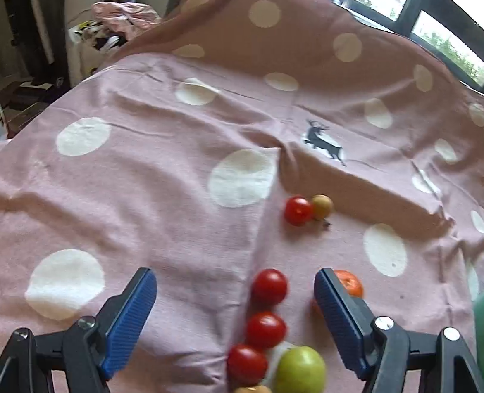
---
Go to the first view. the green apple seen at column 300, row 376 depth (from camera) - 127 mm.
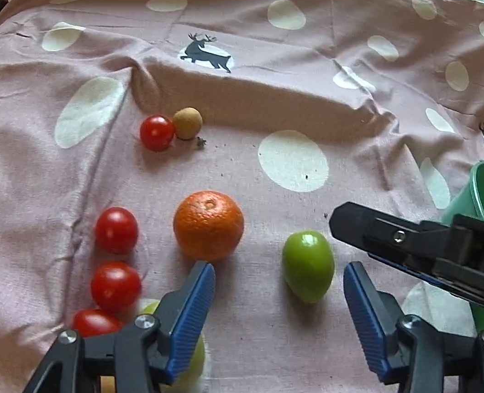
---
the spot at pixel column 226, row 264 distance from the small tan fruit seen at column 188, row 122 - 112 mm.
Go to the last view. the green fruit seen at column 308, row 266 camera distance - 156 mm.
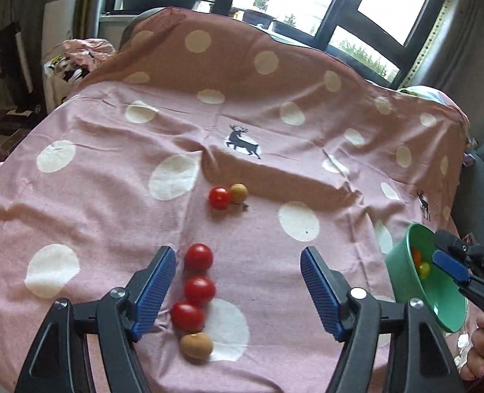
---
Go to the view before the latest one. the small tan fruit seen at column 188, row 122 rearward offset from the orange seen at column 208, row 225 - 64 mm.
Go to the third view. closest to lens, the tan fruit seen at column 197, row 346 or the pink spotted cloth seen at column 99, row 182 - The tan fruit.
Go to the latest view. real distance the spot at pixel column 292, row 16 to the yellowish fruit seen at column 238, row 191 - 1231 mm.
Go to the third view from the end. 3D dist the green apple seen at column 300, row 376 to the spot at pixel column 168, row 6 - 684 mm.
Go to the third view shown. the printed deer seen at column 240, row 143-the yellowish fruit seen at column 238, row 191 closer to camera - The yellowish fruit.
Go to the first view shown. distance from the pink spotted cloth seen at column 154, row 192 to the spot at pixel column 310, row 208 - 148 mm.
